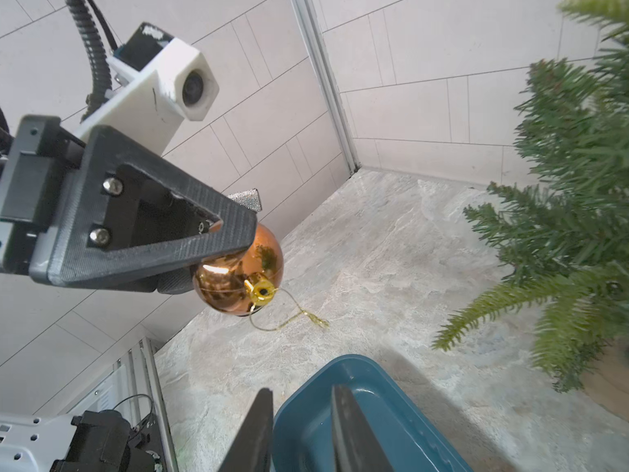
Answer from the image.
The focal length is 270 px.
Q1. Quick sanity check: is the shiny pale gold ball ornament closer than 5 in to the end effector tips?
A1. Yes.

